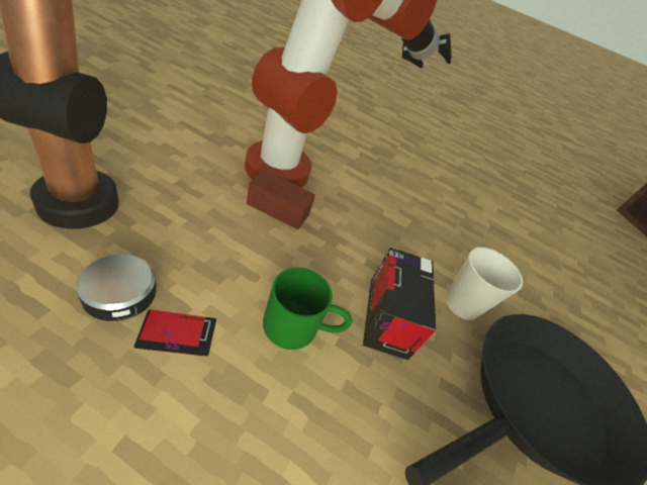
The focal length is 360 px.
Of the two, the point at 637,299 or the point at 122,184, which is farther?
the point at 637,299

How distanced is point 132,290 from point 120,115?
46.0 centimetres

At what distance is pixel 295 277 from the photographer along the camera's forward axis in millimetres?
486

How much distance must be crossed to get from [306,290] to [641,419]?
0.494m

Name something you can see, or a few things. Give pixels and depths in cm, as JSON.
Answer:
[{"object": "pan", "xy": [550, 408], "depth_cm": 51.9}, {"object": "box", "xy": [400, 305], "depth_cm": 46.9}, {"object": "cup", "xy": [475, 290], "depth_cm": 54.6}, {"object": "mug", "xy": [300, 300], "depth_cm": 52.2}]

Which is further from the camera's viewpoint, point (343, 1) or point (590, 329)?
point (590, 329)

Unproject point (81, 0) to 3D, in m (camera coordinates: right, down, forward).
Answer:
(-0.701, -0.701, 1.052)

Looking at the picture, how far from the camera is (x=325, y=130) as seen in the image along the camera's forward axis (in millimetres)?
909

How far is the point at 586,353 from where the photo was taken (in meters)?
0.569

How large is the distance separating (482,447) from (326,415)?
177mm

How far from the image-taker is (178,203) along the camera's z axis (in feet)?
1.985

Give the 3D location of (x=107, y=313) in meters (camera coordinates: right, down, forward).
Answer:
(-0.252, 0.083, 0.424)

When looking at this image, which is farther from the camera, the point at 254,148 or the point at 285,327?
the point at 254,148

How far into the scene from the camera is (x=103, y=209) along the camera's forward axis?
20.51 inches

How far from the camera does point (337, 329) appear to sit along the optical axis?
1.593 ft

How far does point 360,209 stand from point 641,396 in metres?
0.558

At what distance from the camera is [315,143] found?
854 mm

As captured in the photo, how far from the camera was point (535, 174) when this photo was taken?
42.10 inches
